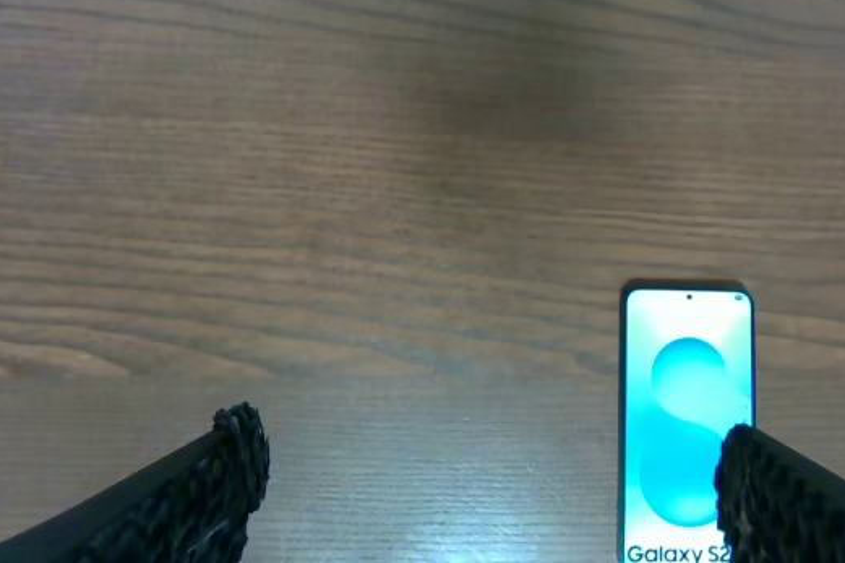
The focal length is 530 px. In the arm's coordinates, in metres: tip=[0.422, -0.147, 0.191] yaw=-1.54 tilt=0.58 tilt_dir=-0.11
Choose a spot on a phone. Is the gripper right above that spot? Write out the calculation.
Phone: pixel (688, 318)
Going straight down, the gripper lands at: (457, 376)
Offset right in the image ~ 0.126 m
Offset up in the image ~ 0.032 m
Image right, in the arm's axes = (cos(yaw), sin(yaw)) = (cos(-1.54), sin(-1.54)) = (0.031, -1.000)
Image up, in the arm's axes = (-sin(yaw), cos(yaw)) = (1.000, 0.031)
Move = offset right * image right + offset up * image up = 0.126 * (0.031, -1.000) + 0.032 * (1.000, 0.031) = (0.036, -0.125) m
Target = tip + move = (0.422, -0.147) + (0.036, -0.125) = (0.458, -0.272) m
Distance to move = sqrt(0.036**2 + (-0.125)**2) = 0.130 m
Lined up (within 0.02 m)? 0.130 >= 0.02, so no
